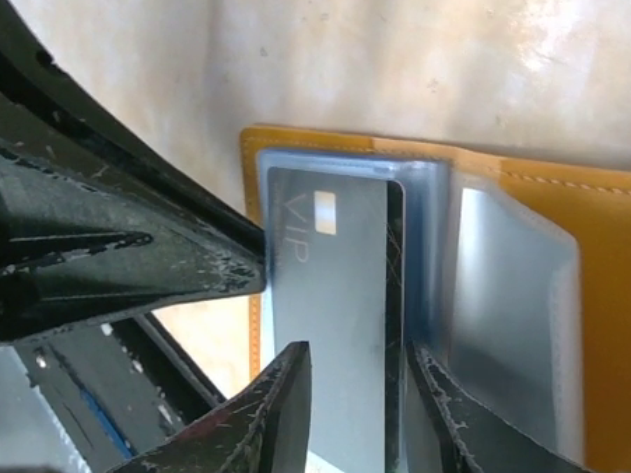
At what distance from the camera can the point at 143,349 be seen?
0.304 metres

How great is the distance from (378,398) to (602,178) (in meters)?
0.080

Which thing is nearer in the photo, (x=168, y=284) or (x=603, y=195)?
(x=603, y=195)

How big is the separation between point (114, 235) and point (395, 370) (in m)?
0.083

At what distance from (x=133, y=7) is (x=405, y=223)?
16.1 cm

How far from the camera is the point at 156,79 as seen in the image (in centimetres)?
23.9

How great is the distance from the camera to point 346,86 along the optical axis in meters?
0.164

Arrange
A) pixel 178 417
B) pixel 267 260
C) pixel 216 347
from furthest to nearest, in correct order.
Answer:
1. pixel 178 417
2. pixel 216 347
3. pixel 267 260

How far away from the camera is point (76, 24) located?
0.285 metres

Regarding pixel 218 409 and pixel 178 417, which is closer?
pixel 218 409

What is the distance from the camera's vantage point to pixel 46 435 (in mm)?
437

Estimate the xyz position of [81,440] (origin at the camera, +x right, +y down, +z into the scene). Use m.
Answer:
(-0.141, 0.124, 0.374)

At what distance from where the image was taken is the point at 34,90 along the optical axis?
16.5 cm

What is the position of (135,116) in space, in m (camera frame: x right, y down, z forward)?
(-0.073, -0.048, 0.258)

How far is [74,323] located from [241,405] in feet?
0.311

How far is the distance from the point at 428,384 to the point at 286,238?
0.249 feet

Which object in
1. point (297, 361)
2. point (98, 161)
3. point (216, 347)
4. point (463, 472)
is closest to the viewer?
point (463, 472)

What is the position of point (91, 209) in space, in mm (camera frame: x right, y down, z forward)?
(-57, -7, 163)

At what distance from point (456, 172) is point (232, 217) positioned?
74mm

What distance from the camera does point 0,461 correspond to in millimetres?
573

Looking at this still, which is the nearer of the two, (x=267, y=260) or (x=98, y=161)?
(x=98, y=161)

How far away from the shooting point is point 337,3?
0.161 m

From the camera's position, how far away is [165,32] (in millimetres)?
229
